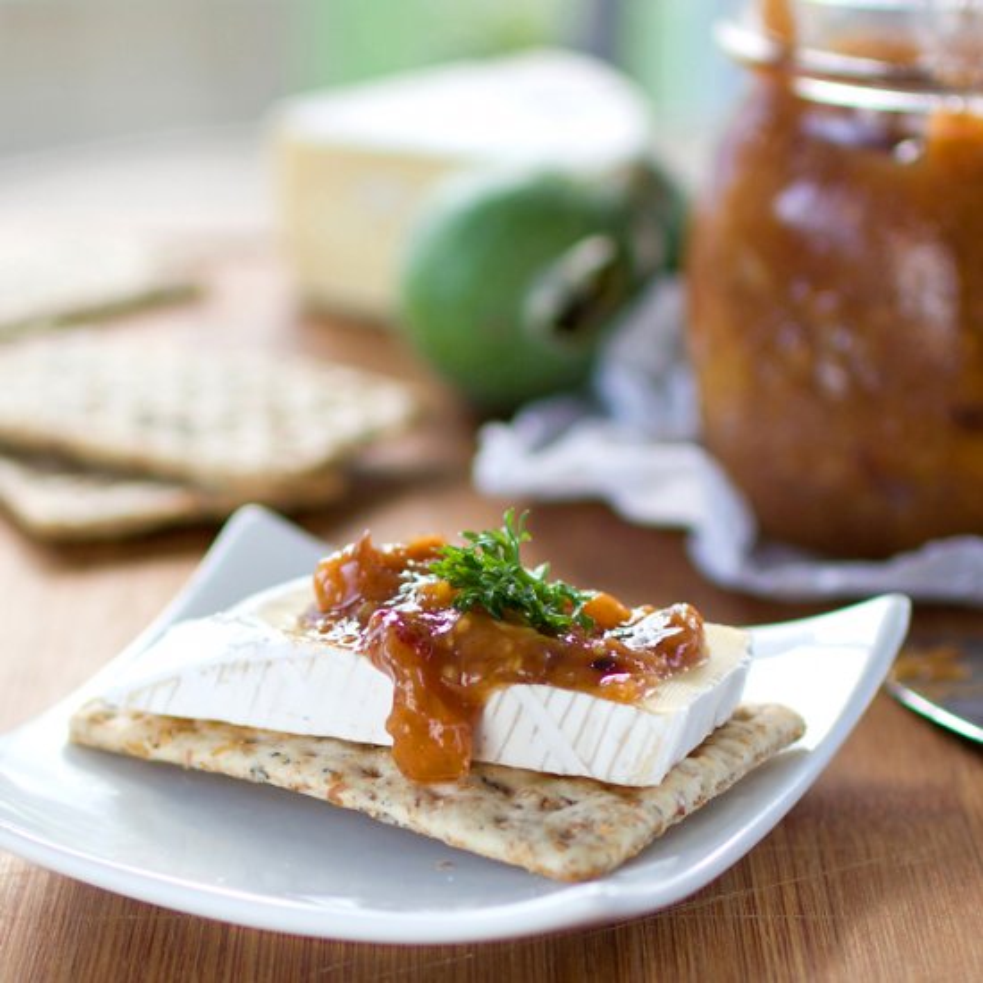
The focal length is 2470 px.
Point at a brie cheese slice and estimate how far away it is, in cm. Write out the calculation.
Position in the image: (360, 696)
Edge pixels: (134, 663), (714, 728)
Size in the image = sqrt((714 - 134)^2 + (728 - 663)^2) = 584 px
True size ≈ 6.8 cm
Distance from the camera = focal length * true size / size in the image = 2470 * 6.8 / 584 = 28.8 cm
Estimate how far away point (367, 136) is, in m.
0.528
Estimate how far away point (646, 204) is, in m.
0.466
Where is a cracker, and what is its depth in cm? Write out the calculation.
Position in the image: (469, 803)
Edge pixels: (72, 739), (796, 739)
Size in the image = 796 - 72 = 724 px
True size ≈ 8.2 cm
Distance from the camera = focal length * true size / size in the image = 2470 * 8.2 / 724 = 28.0 cm
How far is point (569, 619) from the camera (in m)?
0.288
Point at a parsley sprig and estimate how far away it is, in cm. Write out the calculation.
Position in the image: (510, 579)
Edge pixels: (442, 547), (592, 624)
Size in the image = sqrt((592 - 442)^2 + (624 - 547)^2) = 169 px
True size ≈ 2.0 cm
Distance from the camera = focal length * true size / size in the image = 2470 * 2.0 / 169 = 29.2 cm
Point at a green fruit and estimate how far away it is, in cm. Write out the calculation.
Position in the image: (526, 279)
Edge pixels: (419, 349), (651, 195)
Size in the image = sqrt((651 - 419)^2 + (349 - 195)^2) = 278 px
True size ≈ 5.1 cm
Distance from the camera = focal length * true size / size in the image = 2470 * 5.1 / 278 = 45.3 cm
